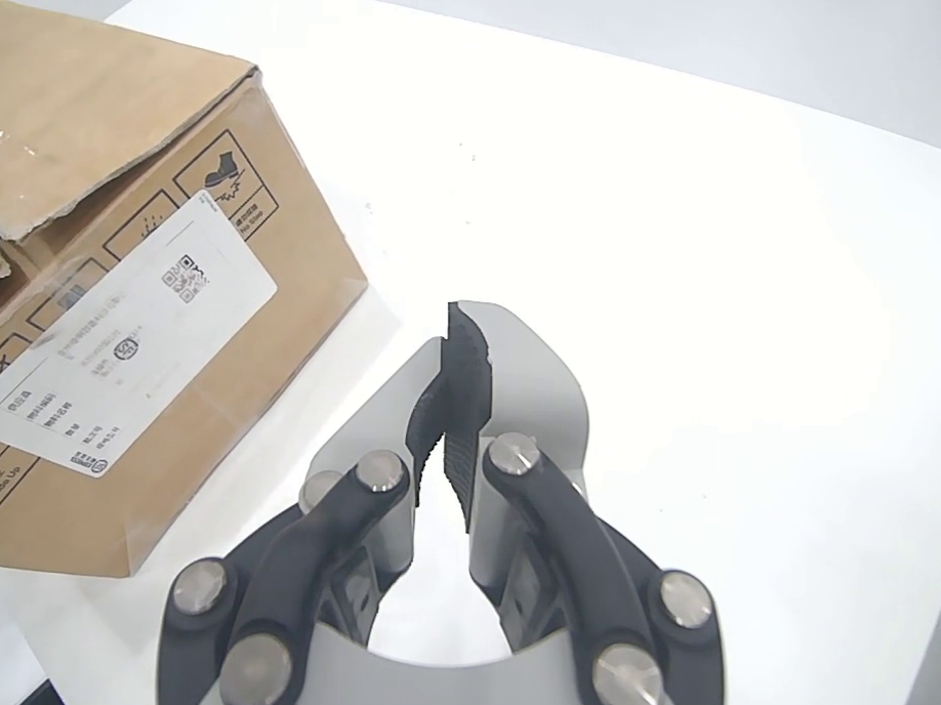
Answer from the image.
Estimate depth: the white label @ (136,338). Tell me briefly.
The camera is separated from the white label @ (136,338) by 22.7 centimetres.
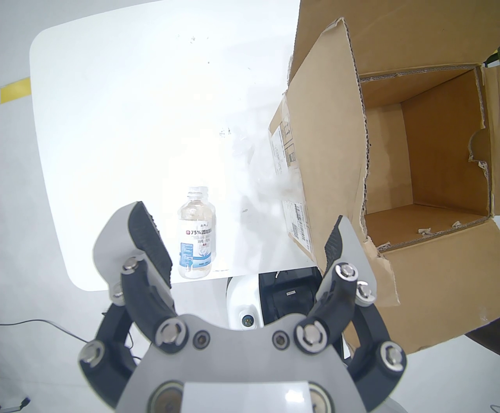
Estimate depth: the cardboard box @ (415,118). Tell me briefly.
The camera is separated from the cardboard box @ (415,118) by 34.1 centimetres.
